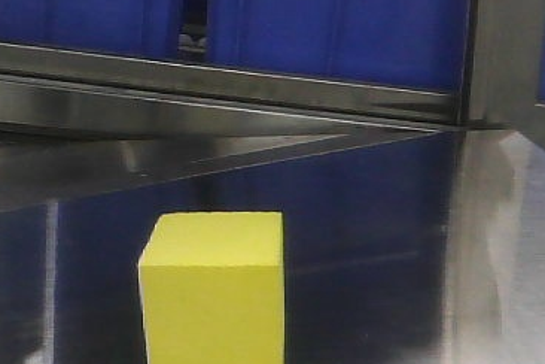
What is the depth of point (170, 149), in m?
0.732
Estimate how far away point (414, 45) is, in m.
0.777
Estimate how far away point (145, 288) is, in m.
0.309
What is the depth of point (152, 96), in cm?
74.4
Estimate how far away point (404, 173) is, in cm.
83.2
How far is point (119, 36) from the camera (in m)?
0.786
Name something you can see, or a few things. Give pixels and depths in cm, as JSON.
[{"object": "yellow foam block", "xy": [212, 287], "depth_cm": 30.8}]
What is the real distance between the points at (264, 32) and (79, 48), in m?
0.194
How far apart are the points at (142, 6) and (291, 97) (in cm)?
18.5
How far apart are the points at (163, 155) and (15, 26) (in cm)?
21.9
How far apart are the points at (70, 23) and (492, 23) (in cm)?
43.2
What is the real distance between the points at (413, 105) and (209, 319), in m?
0.524
